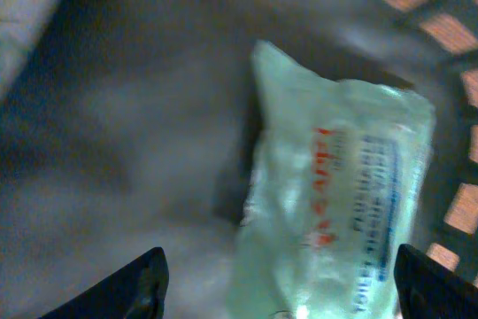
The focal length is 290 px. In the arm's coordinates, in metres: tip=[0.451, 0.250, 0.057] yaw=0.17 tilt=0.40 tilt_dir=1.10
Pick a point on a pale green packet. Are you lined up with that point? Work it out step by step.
Pale green packet: pixel (342, 154)
Spot straight below the gripper: (277, 256)
Gap right in the picture ≈ 0.021 m
Gap up in the picture ≈ 0.035 m
Picture right, in the arm's axes = (cos(yaw), sin(yaw)) = (cos(0.17), sin(0.17)) = (0.986, 0.169)
Picture up, in the arm's axes = (-sin(yaw), cos(yaw)) = (-0.169, 0.986)
Move = gap right × picture right + gap up × picture up = 0.021 × (0.986, 0.169) + 0.035 × (-0.169, 0.986) = (0.015, 0.038) m
New position = tip + move = (0.451, 0.250) + (0.015, 0.038) = (0.466, 0.288) m
Distance to move = √(0.015² + 0.038²) = 0.041 m
Lined up (within 0.02 m)? 0.041 ≥ 0.02, so no
